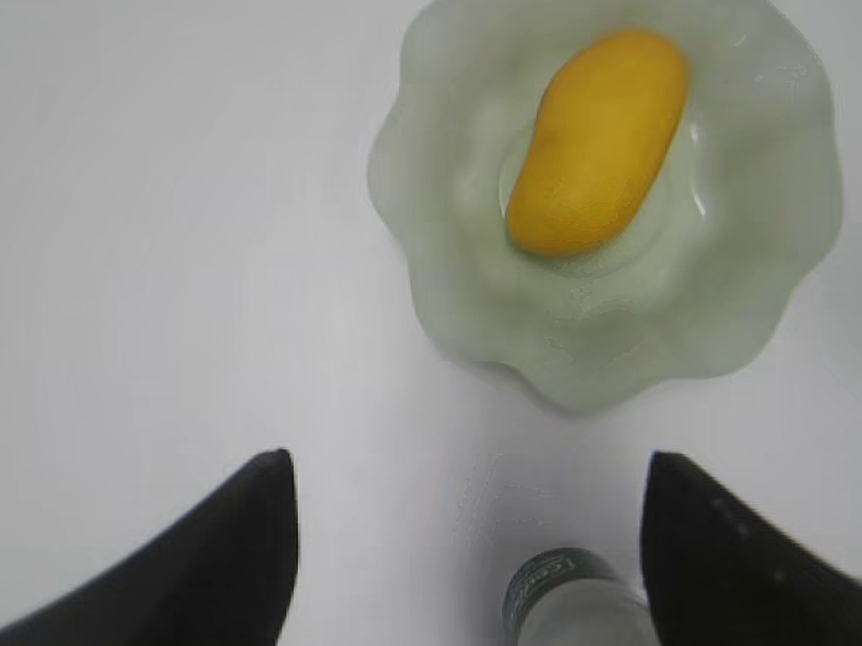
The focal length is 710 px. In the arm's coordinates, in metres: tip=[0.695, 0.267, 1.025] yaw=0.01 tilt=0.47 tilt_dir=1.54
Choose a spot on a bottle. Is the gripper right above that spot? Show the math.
Bottle: at (577, 627)
Spot straight below the gripper: (447, 429)
Gap right in the picture ≈ 0.043 m
Gap up in the picture ≈ -0.059 m
Picture right, in the arm's axes = (cos(yaw), sin(yaw)) = (cos(0.01), sin(0.01)) = (1.000, 0.010)
Picture up, in the arm's axes = (-sin(yaw), cos(yaw)) = (-0.010, 1.000)
Move = gap right × picture right + gap up × picture up = 0.043 × (1.000, 0.010) + (-0.059) × (-0.010, 1.000) = (0.044, -0.059) m
Target = tip + move = (0.695, 0.267) + (0.044, -0.059) = (0.739, 0.208) m
Length of the move = √(0.044² + (-0.059)²) = 0.074 m
Lined up (within 0.02 m)? 0.074 ≥ 0.02, so no
